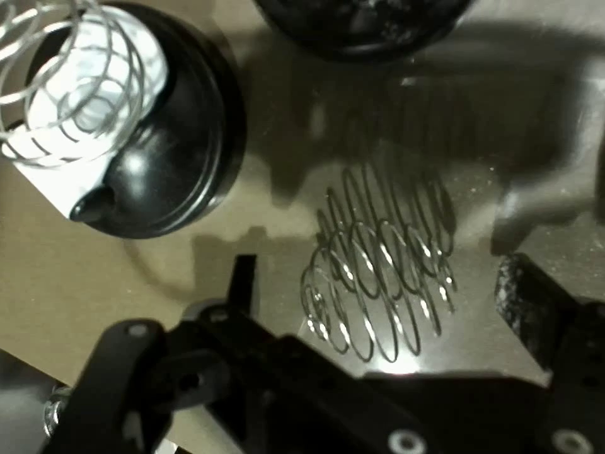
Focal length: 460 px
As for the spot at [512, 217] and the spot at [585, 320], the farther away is the spot at [512, 217].
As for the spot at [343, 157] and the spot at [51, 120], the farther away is the spot at [343, 157].
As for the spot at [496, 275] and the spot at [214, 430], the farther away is the spot at [214, 430].
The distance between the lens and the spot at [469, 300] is 188 mm.
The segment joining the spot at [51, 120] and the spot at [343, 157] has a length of 106 mm.
